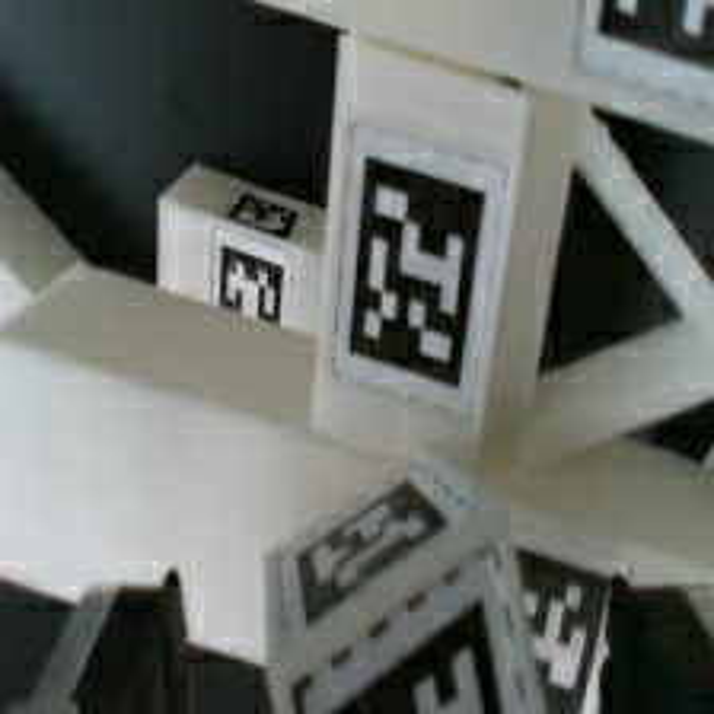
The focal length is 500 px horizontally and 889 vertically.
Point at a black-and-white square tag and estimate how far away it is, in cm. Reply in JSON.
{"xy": [422, 221], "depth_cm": 8.4}
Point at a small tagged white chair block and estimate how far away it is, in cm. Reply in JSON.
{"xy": [428, 157], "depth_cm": 8.2}
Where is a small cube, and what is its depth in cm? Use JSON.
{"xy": [406, 597], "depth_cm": 5.9}
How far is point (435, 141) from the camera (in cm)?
8.1
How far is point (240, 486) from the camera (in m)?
0.095
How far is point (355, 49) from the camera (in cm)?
8.0
